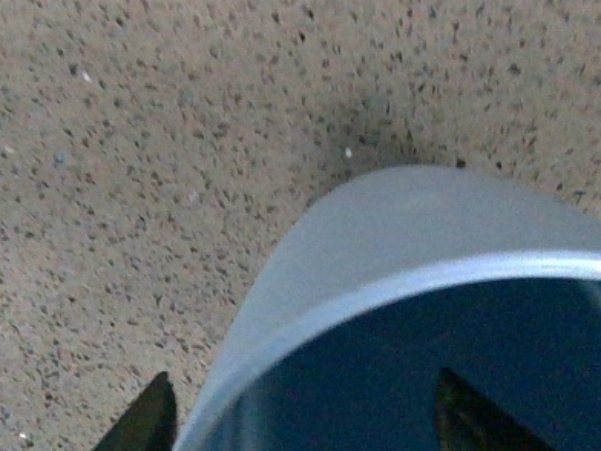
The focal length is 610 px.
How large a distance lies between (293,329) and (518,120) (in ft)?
0.409

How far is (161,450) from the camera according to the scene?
8.2 cm

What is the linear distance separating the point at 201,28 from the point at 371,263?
0.396ft

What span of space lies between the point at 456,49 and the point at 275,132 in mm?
51

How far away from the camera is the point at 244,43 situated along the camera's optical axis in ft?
0.554

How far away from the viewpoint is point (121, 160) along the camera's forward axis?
17.4 cm

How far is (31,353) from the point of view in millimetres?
184

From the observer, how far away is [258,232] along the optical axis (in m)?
0.175

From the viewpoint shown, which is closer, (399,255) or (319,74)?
(399,255)

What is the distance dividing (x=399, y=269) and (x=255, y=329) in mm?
19

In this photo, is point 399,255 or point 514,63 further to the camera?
point 514,63

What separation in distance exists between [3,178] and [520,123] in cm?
14.7

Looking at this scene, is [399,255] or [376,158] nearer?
[399,255]

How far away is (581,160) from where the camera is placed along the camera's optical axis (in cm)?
16.7

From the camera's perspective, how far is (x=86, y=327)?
181 mm

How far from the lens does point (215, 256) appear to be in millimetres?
177

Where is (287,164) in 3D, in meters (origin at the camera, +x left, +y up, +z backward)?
(0.004, 0.017, -0.172)

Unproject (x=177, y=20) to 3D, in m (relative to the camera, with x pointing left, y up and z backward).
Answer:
(0.034, 0.056, -0.169)

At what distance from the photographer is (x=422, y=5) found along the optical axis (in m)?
0.165

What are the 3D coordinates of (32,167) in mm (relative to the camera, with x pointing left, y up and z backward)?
(80, 17, -176)

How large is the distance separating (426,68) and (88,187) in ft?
0.329
